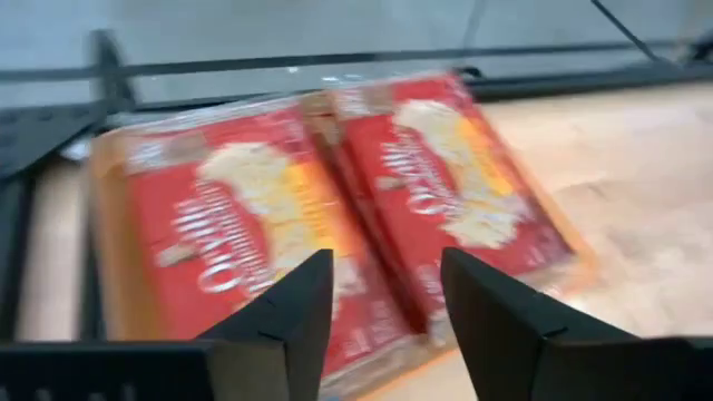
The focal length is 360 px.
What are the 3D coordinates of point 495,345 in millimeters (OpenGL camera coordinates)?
(29, -30, -76)

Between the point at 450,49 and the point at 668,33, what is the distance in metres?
1.678

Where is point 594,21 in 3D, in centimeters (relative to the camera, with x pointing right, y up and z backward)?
(153.4, 119.2, -233.1)

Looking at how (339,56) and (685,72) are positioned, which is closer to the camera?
(685,72)

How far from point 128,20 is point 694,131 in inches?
72.93

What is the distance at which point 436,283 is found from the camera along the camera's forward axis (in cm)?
19.1

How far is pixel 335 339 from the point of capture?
0.165 metres

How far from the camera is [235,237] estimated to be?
7.53 inches

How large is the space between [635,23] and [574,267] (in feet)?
9.946

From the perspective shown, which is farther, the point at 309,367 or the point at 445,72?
the point at 445,72

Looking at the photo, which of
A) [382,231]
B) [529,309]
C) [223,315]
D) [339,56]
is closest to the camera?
[529,309]

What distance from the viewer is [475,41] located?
1983 millimetres

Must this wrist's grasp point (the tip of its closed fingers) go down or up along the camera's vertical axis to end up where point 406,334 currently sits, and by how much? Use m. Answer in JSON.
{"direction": "down", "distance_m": 0.043}

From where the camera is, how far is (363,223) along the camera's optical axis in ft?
0.693

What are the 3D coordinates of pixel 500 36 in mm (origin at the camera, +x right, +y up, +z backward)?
(809, 962, -2052)

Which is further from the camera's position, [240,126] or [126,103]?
[126,103]

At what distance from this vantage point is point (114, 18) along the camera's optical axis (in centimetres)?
147.9

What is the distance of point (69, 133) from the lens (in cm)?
25.1

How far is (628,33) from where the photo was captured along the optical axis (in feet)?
7.647

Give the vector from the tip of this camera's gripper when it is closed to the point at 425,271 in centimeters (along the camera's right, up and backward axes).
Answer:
(2.5, -1.7, -8.4)

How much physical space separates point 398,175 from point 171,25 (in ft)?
5.613

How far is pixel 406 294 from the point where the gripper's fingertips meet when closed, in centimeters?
8.5

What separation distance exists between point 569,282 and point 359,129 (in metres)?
0.156

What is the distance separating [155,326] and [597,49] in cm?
270.1

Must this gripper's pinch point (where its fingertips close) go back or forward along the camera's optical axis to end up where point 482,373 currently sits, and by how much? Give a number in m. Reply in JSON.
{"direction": "back", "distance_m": 0.026}

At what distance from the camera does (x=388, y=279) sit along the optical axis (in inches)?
7.50

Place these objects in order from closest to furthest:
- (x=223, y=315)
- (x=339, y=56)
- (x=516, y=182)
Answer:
(x=223, y=315)
(x=516, y=182)
(x=339, y=56)
